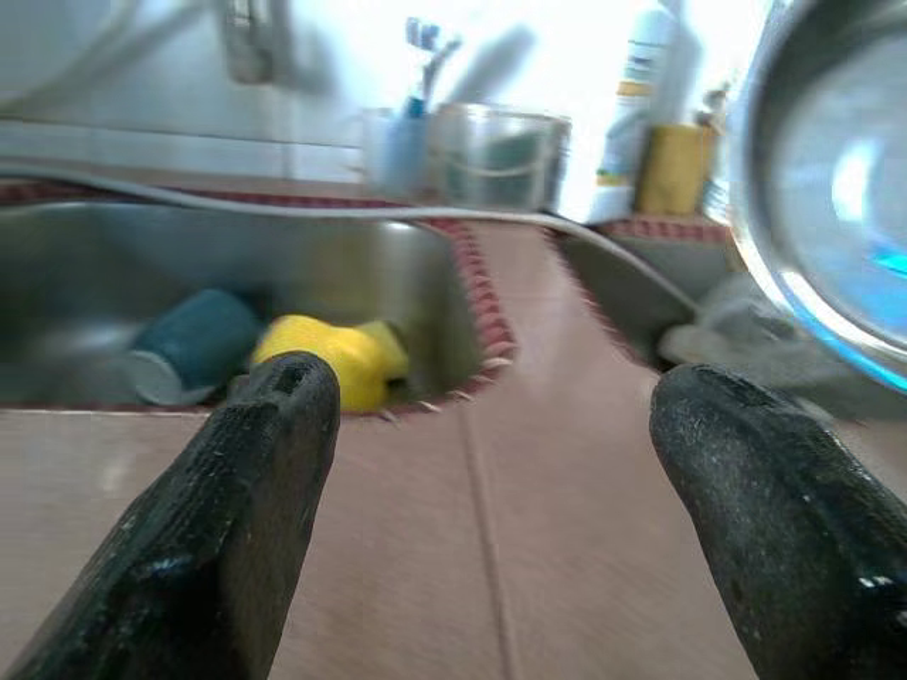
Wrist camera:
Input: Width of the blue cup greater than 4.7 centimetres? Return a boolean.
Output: True
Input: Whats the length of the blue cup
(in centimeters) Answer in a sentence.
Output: Taking its longest dimension, the blue cup measures about 11.4 centimetres.
